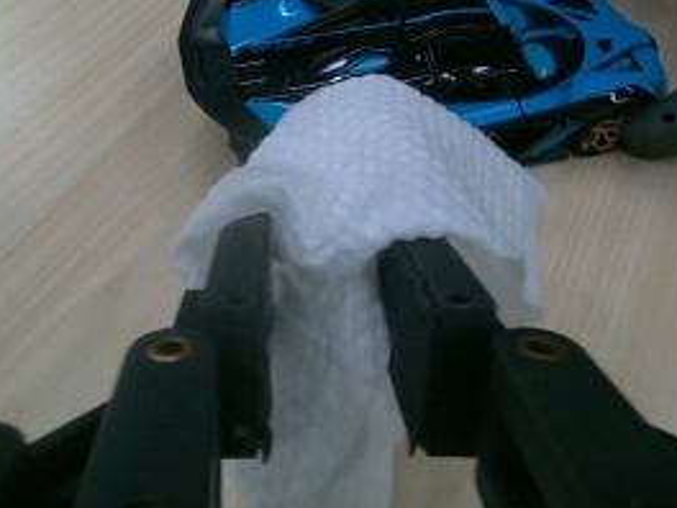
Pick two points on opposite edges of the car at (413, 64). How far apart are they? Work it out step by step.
Real size ≈ 14.7 cm
Endpoints: (183, 64), (660, 64)
Apparent size = 660 - 183 = 477 px
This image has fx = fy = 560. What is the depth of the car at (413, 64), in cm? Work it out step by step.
Depth = focal length · real size / apparent size = 560 · 14.7 / 477 = 17.3 cm
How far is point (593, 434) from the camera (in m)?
0.055
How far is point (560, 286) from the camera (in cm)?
15.6
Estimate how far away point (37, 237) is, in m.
0.161
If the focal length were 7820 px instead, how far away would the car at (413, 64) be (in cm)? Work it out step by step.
Depth = focal length · real size / apparent size = 7820 · 14.7 / 477 = 241.0 cm
